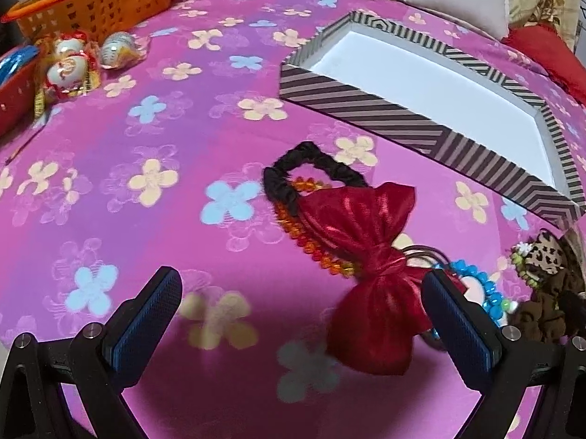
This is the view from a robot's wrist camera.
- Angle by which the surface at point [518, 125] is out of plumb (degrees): 90
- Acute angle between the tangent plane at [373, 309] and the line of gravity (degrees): 73
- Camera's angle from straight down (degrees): 31
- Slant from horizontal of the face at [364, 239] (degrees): 43
